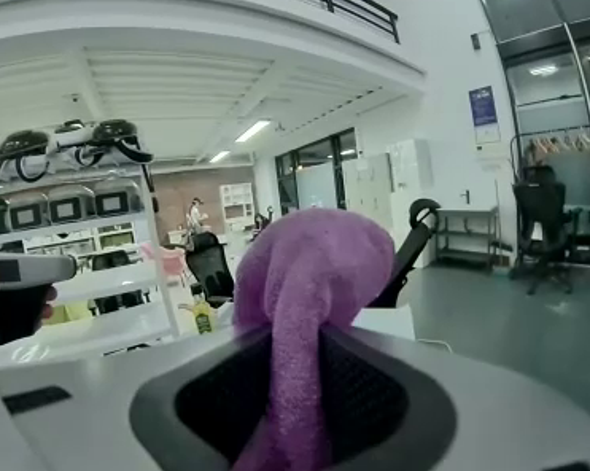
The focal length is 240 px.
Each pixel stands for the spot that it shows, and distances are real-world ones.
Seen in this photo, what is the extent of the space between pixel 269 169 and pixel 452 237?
13.372ft

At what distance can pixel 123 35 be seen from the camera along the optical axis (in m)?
1.05

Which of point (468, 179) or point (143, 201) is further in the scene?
point (468, 179)

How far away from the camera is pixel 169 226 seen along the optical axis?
547.7cm

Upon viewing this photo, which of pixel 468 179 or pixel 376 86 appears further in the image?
pixel 376 86

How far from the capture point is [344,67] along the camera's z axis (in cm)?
204.4

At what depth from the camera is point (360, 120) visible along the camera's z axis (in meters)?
3.72

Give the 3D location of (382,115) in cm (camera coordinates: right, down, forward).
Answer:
(137.4, -185.4, 332.9)

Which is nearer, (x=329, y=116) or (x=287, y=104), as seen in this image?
(x=287, y=104)

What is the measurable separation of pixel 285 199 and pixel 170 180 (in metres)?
2.82

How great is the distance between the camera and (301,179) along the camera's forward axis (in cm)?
572.9

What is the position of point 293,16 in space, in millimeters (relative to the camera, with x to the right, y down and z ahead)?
(-19, -1790, 1510)

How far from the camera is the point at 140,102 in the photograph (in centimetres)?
257.2

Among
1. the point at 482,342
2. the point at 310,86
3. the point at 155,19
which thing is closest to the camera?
the point at 155,19

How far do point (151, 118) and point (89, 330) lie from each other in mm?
3121

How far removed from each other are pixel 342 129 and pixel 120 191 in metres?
3.87

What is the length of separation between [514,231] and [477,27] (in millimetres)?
2486

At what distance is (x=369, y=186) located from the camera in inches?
133.95

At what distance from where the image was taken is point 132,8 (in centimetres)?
96.9

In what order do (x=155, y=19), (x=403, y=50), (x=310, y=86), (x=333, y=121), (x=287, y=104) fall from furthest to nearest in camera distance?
1. (x=333, y=121)
2. (x=287, y=104)
3. (x=310, y=86)
4. (x=403, y=50)
5. (x=155, y=19)

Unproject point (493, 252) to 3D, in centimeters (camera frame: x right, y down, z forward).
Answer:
(229.0, 24.8, 231.9)

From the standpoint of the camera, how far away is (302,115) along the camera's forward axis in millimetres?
4244

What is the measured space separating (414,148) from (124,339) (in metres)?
3.48
